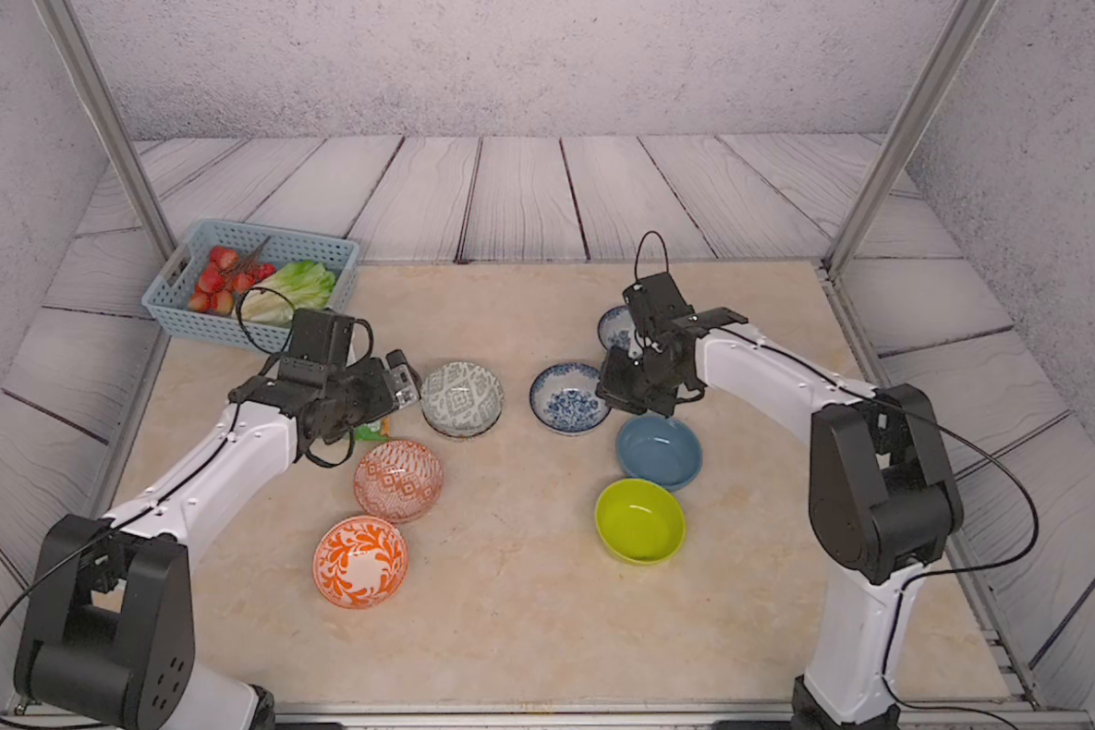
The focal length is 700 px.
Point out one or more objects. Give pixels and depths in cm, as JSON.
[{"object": "red diamond pattern bowl", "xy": [397, 481], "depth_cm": 95.5}, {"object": "red strawberries", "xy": [225, 275], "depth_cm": 116.5}, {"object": "orange floral bowl", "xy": [361, 562], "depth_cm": 88.1}]
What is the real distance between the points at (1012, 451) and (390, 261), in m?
0.95
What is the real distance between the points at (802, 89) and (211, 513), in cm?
96.7
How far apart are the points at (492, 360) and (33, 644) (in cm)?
75.1
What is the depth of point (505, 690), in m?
0.80
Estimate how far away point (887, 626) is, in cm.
57.6
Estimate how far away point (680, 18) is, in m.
0.94
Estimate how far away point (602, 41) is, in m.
0.97
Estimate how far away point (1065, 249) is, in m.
0.80
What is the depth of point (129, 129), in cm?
106.0
